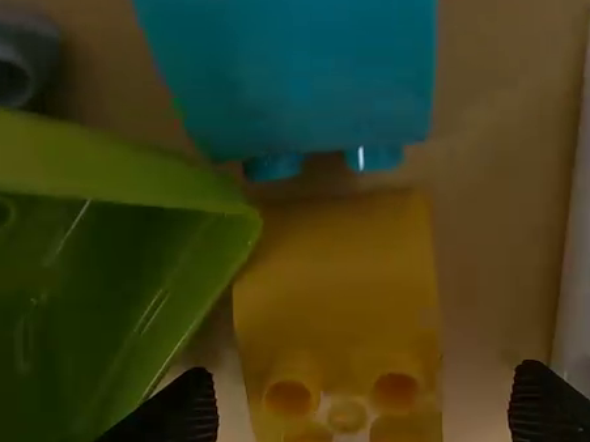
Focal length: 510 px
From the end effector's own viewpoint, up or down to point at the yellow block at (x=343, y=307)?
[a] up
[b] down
[a] up
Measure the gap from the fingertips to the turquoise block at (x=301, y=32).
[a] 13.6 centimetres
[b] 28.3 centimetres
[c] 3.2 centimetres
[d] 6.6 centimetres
[d] 6.6 centimetres
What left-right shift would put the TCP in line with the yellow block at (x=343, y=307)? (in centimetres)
left: 0.3 centimetres
